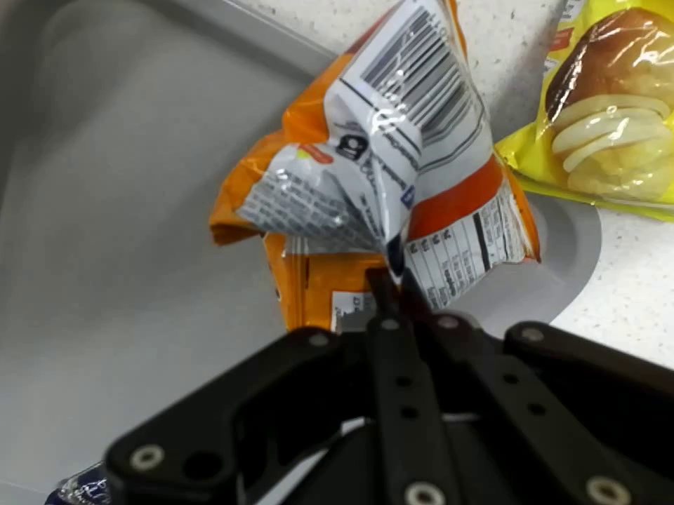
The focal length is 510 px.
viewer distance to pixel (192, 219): 0.26 m
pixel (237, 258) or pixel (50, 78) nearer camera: pixel (50, 78)
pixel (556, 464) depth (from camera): 0.08 m
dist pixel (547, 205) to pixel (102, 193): 0.22 m
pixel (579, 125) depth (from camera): 0.19 m
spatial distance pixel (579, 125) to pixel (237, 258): 0.17 m
